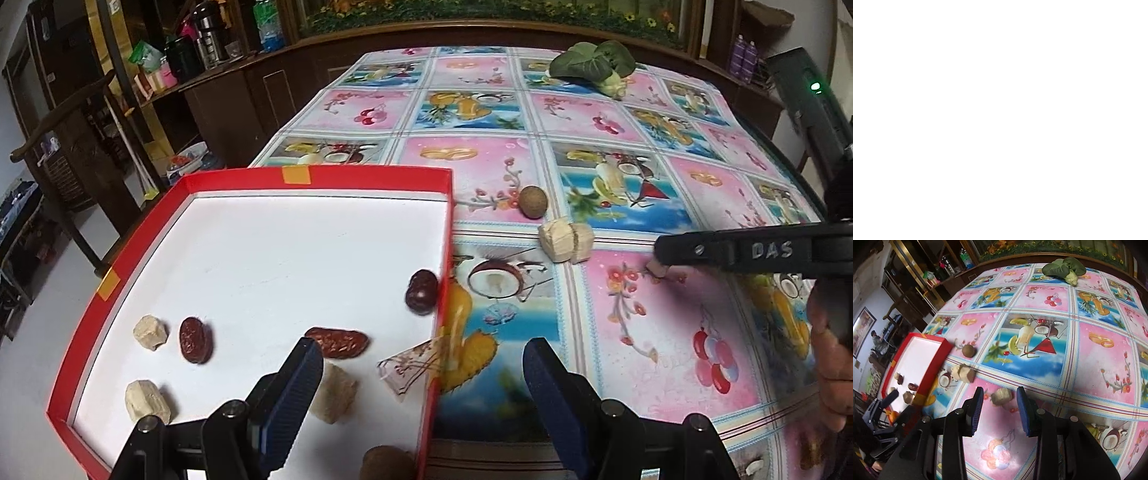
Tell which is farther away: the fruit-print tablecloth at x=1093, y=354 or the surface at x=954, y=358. surface at x=954, y=358
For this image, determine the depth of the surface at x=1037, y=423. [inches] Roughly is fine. 3
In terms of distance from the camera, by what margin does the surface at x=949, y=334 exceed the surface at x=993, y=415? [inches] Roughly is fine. 5
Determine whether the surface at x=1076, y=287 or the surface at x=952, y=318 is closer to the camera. surface at x=1076, y=287
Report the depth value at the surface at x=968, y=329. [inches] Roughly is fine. 10
